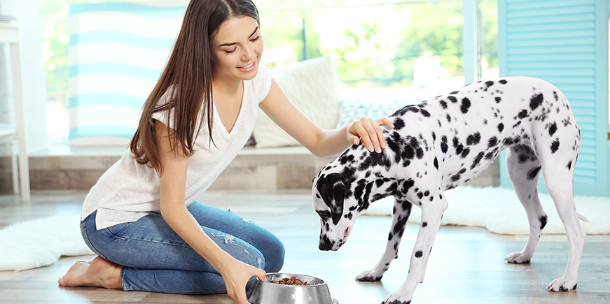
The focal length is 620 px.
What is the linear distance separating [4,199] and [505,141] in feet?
12.3

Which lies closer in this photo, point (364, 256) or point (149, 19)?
point (364, 256)

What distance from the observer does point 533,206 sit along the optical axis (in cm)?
236

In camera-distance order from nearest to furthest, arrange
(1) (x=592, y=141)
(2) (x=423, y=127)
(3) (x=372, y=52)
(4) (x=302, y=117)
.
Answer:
(2) (x=423, y=127), (4) (x=302, y=117), (1) (x=592, y=141), (3) (x=372, y=52)

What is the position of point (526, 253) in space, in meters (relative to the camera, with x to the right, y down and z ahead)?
(0.88, 0.40, 2.45)

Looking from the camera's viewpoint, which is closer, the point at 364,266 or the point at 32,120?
the point at 364,266

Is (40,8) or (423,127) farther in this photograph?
(40,8)

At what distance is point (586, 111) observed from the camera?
3761mm

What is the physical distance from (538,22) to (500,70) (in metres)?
0.38

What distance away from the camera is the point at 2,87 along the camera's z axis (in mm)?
4858

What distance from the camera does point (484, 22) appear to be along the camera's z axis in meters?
5.14

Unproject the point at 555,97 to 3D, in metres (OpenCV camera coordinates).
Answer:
(0.84, -0.18, 2.08)

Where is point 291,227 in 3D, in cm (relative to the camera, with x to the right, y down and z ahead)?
(-7, 40, 327)

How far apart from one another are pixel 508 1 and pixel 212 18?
273 cm

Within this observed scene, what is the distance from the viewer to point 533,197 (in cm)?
235

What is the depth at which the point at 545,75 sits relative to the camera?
392 centimetres

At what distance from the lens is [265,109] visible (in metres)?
2.35

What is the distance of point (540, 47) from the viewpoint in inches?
155

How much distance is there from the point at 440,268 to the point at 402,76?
10.8 feet

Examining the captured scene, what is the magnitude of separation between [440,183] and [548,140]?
409 mm

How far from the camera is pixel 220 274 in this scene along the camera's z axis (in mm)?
2004

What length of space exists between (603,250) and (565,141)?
842 millimetres

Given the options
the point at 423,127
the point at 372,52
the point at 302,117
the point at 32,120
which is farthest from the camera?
the point at 372,52
